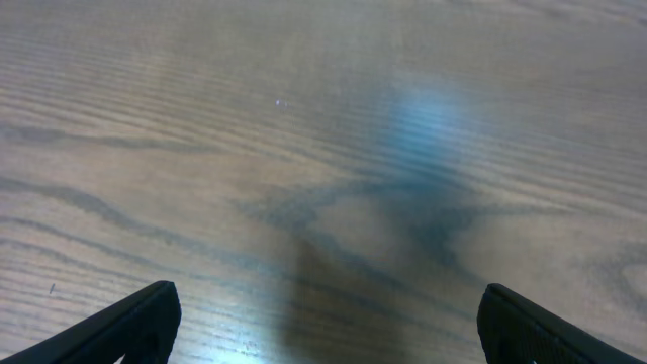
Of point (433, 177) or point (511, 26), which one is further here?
point (511, 26)

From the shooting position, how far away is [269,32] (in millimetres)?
277

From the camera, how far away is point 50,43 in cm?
27.2

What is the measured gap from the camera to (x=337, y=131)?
0.792 feet

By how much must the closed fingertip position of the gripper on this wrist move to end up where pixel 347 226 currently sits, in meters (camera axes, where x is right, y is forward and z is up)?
(0.015, 0.120, 0.005)

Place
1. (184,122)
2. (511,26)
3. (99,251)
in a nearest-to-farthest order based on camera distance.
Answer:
(99,251) → (184,122) → (511,26)

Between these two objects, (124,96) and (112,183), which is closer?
(112,183)

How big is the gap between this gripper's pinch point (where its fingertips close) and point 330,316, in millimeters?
109

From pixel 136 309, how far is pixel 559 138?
0.910 feet

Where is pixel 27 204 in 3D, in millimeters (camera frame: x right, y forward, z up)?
(-202, 220, -15)

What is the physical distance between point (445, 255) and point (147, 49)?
28.1 centimetres

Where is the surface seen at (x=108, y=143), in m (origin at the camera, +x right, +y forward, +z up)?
(-0.159, 0.238, 0.029)

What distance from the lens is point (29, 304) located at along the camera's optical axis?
0.20 meters

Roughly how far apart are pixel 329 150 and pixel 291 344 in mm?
127

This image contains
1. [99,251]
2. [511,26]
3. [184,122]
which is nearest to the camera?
[99,251]

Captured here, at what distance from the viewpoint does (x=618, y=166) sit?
9.07 inches

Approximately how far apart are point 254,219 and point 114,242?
0.09m

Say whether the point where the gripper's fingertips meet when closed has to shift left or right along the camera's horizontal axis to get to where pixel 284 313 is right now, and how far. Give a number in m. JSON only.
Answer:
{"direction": "left", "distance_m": 0.024}

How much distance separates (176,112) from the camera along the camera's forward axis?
24.7cm

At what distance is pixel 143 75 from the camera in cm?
26.1

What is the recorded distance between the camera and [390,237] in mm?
212

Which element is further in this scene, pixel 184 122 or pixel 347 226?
pixel 184 122

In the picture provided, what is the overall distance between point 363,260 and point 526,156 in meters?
0.14

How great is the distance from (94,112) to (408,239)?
249 millimetres

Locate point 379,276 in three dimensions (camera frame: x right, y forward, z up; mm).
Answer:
(33, 203, -58)

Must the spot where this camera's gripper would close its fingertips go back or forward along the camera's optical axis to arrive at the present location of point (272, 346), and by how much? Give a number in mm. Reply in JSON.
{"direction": "forward", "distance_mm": 93}

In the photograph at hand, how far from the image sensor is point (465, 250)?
209 mm
